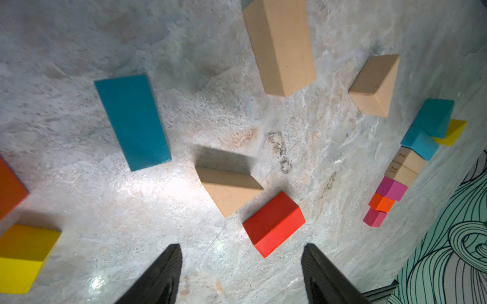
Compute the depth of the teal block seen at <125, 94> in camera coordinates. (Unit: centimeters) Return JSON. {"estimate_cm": 9.0}
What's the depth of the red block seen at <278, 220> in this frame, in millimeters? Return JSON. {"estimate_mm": 174}
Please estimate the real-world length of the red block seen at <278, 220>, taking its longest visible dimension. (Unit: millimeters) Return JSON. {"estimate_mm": 57}
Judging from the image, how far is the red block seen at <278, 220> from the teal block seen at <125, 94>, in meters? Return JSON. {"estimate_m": 0.159}
